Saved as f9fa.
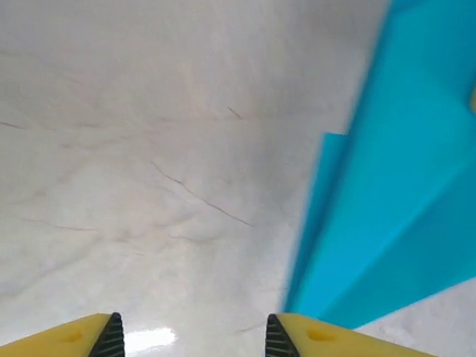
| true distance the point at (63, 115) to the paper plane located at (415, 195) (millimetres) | 129 |
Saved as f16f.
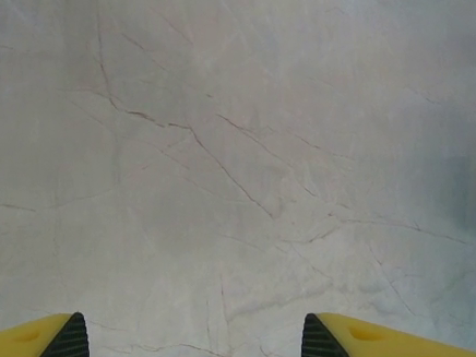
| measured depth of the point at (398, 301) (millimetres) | 262 |
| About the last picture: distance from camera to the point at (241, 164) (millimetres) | 197 |
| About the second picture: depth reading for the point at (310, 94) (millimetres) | 222 |
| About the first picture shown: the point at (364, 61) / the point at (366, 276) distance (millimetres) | 126 |
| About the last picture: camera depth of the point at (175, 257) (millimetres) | 177 |
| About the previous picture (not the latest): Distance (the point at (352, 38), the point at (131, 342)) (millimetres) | 182 |
